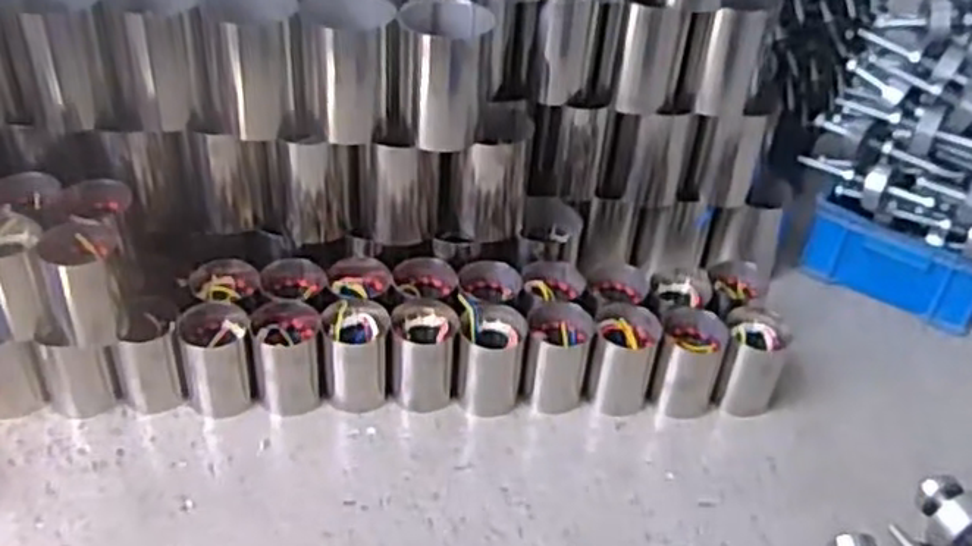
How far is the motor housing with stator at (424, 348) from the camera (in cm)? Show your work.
Edge pixels: (424, 298), (426, 412)
Real size: about 15.8 cm
Size in pixels = sqrt((426 - 424)^2 + (412 - 298)^2) = 114 px
Focal length: about 930 px
Distance from the camera = focal length * real size / size in pixels = 930 * 15.8 / 114 = 128.9 cm
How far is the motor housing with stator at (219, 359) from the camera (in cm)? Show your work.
Edge pixels: (212, 301), (215, 418)
Real size: about 15.4 cm
Size in pixels = sqrt((215 - 212)^2 + (418 - 301)^2) = 117 px
Distance from the camera = focal length * real size / size in pixels = 930 * 15.4 / 117 = 122.4 cm
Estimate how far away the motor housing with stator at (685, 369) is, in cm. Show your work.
Edge pixels: (699, 308), (680, 418)
Real size: about 15.6 cm
Size in pixels = sqrt((699 - 680)^2 + (418 - 308)^2) = 112 px
Distance from the camera = focal length * real size / size in pixels = 930 * 15.6 / 112 = 129.5 cm
